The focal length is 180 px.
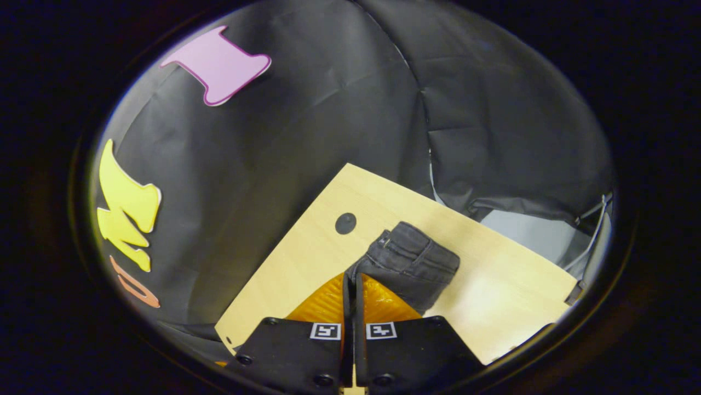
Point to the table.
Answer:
(510, 280)

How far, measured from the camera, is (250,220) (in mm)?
380

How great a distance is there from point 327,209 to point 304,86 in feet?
1.12

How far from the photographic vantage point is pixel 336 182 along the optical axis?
18.60 inches

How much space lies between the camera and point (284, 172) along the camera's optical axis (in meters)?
0.39

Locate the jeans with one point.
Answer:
[411,264]

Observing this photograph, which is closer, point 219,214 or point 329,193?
point 219,214

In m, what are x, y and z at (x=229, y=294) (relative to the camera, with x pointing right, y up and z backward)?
(-0.430, -0.372, -0.421)

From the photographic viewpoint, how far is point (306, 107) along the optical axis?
1.094ft

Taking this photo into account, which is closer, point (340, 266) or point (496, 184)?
point (340, 266)

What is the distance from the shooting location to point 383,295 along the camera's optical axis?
0.321 feet

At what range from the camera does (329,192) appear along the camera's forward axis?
0.47 meters

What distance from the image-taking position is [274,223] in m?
0.43

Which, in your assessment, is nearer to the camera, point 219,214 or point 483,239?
point 483,239

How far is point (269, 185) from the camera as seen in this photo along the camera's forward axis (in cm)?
37.7

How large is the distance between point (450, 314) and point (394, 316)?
0.20 m

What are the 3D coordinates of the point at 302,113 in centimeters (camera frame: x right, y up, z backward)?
(-11.2, 22.4, -33.8)

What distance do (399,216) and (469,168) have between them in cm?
59.8

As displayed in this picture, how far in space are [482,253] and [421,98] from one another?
0.56 metres
